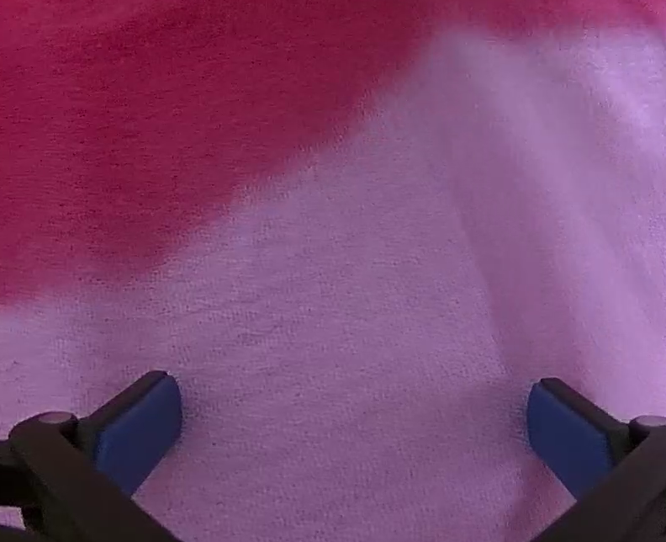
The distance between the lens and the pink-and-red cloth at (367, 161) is 0.19 m.
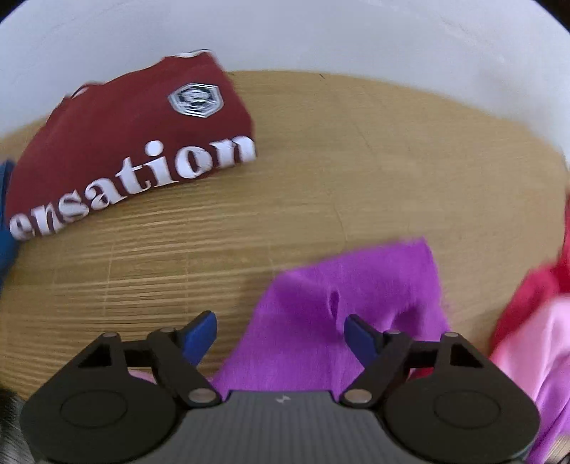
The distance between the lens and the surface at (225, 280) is 0.19 m.
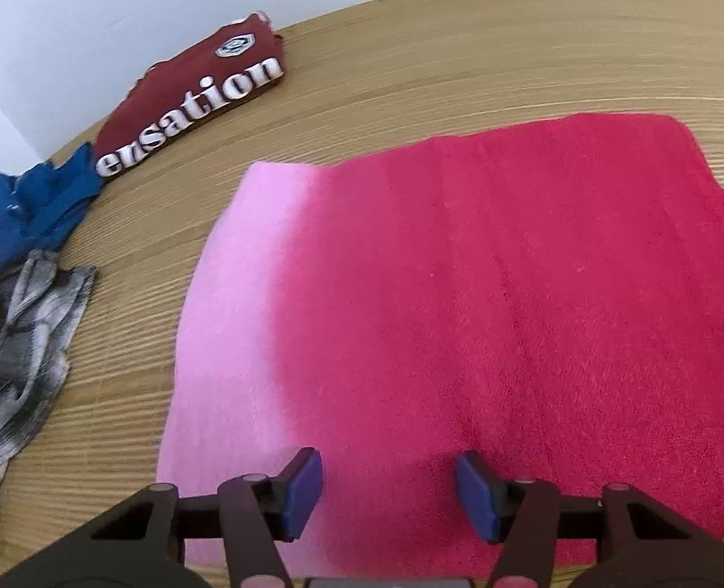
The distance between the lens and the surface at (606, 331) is 0.18 m.
